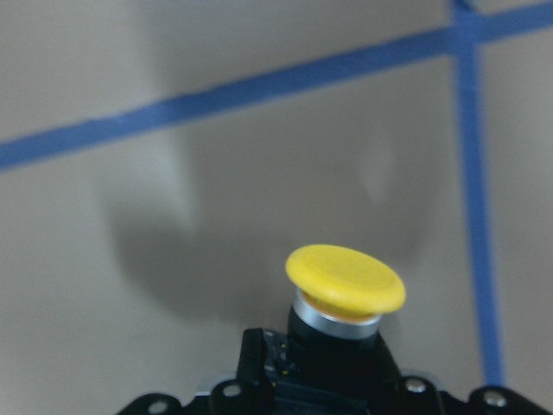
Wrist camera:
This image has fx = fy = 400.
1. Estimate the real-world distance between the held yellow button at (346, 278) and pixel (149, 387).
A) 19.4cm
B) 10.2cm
B)
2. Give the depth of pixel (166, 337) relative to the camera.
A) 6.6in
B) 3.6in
A)
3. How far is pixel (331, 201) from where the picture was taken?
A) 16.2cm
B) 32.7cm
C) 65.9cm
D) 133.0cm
A)
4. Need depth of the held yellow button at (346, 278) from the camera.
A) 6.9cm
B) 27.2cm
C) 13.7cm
C)
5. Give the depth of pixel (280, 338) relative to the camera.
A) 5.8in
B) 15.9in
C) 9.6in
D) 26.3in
A)
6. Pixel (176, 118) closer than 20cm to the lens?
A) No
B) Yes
B)
